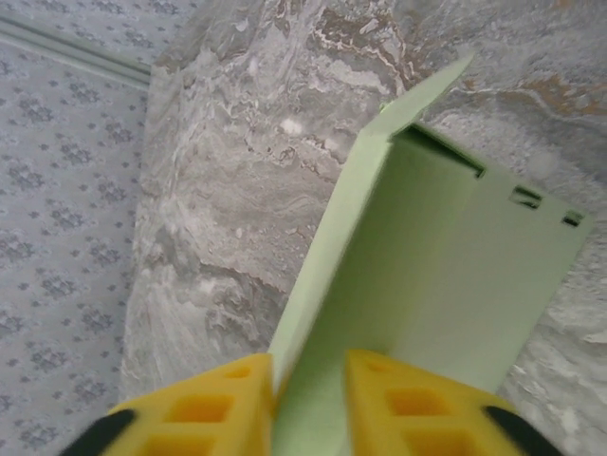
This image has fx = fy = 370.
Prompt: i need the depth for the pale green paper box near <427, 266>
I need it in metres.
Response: Looks like 0.097 metres.

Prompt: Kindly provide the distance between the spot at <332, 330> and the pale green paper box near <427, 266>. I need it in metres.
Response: Estimated: 0.031 metres.

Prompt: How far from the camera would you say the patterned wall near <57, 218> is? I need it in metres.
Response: 0.625 metres.

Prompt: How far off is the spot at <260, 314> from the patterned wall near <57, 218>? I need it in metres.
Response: 0.498 metres or so.

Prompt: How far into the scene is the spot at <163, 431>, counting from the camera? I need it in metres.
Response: Around 0.059 metres.

